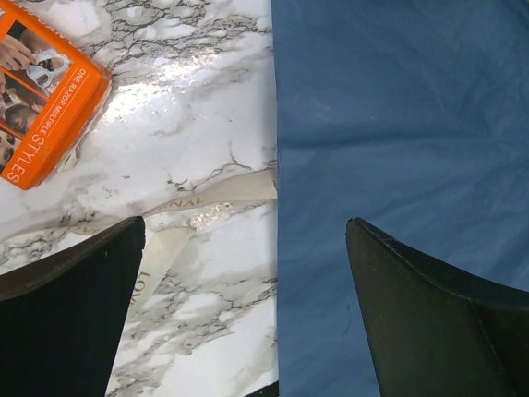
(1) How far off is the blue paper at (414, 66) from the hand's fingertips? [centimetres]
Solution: 20.8 cm
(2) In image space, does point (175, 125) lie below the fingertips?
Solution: no
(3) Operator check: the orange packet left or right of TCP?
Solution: left
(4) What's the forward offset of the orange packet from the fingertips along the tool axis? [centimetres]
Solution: 11.1 cm
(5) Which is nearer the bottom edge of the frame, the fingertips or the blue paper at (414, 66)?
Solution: the fingertips
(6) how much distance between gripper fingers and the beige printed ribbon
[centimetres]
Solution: 14.0 cm
